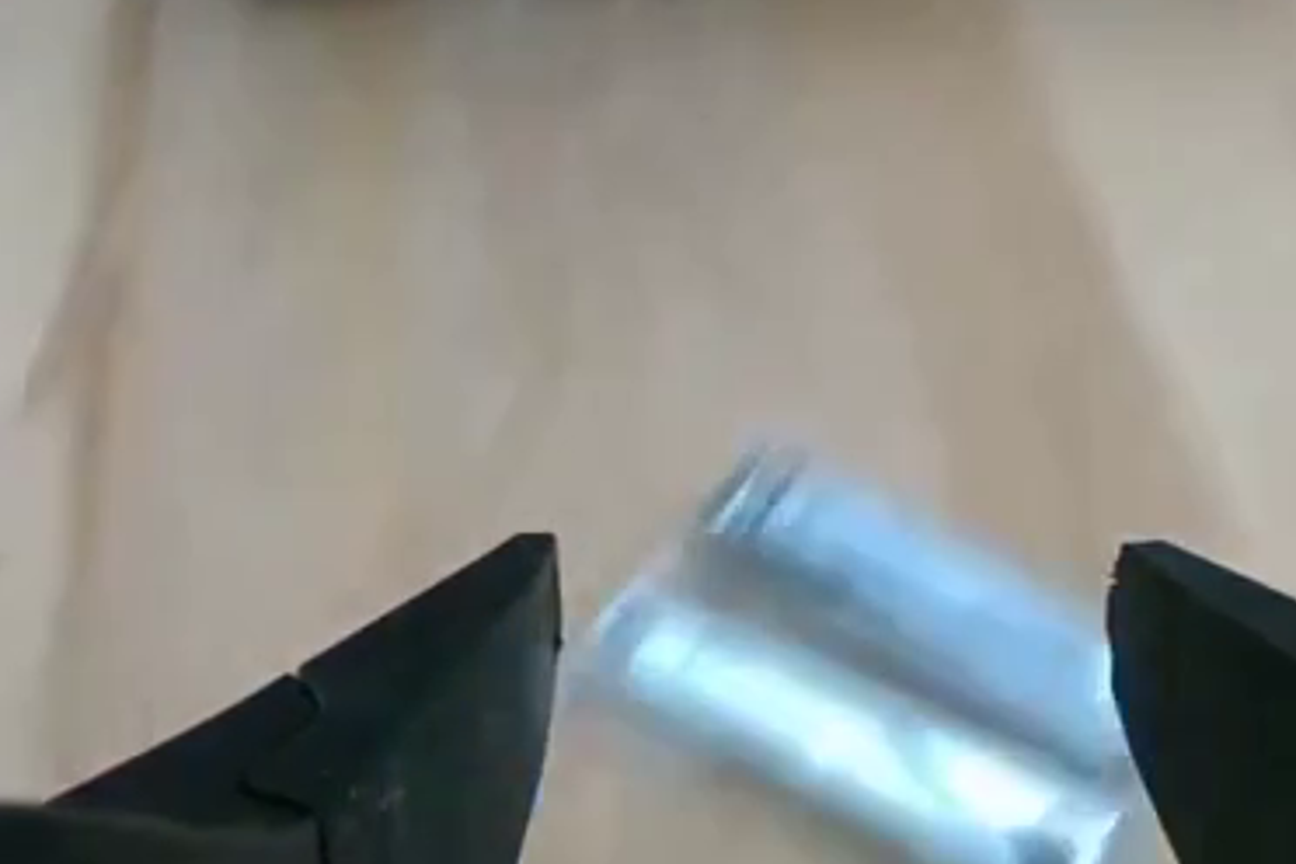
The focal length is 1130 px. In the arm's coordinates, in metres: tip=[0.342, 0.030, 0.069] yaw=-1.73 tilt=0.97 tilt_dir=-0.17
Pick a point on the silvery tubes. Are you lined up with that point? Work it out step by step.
Silvery tubes: at (848, 688)
Spot straight below the gripper: (779, 777)
Offset right in the picture ≈ 0.010 m
Offset up in the picture ≈ 0.013 m
Picture right, in the arm's axes = (cos(yaw), sin(yaw)) = (cos(-1.73), sin(-1.73)) = (-0.159, -0.987)
Picture up, in the arm's axes = (-sin(yaw), cos(yaw)) = (0.987, -0.159)
Move = offset right · picture right + offset up · picture up = 0.010 · (-0.159, -0.987) + 0.013 · (0.987, -0.159) = (0.011, -0.012) m
Goal = tip + move = (0.342, 0.030) + (0.011, -0.012) = (0.353, 0.018) m
Distance to move = √(0.011² + (-0.012)²) = 0.016 m
Lined up (within 0.02 m)? 0.016 < 0.02, so yes
